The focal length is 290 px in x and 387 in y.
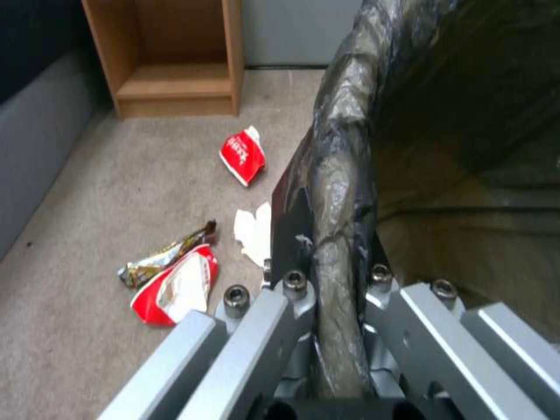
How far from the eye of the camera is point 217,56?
1.063 m

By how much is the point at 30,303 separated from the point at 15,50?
1.335ft

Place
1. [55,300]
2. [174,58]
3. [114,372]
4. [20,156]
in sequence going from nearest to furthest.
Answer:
[114,372] < [55,300] < [20,156] < [174,58]

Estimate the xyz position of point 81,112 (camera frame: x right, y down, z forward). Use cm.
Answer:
(-59.1, -22.4, 83.9)

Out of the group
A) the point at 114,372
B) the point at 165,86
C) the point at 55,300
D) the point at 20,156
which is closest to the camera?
the point at 114,372

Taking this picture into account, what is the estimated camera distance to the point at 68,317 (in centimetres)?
50.9

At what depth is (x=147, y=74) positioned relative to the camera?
0.974 m

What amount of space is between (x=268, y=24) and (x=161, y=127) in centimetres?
50.8

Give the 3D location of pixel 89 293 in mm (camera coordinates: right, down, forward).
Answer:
(-365, 117, 541)

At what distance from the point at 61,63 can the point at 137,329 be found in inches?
23.99

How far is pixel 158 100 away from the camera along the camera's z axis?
0.914 metres

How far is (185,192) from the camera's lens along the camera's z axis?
2.354 feet

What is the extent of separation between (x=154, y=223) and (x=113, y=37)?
0.528 m

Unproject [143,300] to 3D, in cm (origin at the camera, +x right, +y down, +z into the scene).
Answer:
(-23.9, 11.7, 50.0)

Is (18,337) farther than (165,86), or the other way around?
(165,86)

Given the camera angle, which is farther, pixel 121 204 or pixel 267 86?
pixel 267 86

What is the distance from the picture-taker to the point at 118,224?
0.649 metres

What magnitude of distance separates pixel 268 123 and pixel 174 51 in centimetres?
47.0

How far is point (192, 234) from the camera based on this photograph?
0.585 metres

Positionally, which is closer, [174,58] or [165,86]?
[165,86]

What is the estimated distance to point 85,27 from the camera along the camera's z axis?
2.760ft

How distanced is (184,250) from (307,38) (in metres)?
0.836

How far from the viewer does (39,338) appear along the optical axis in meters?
0.485
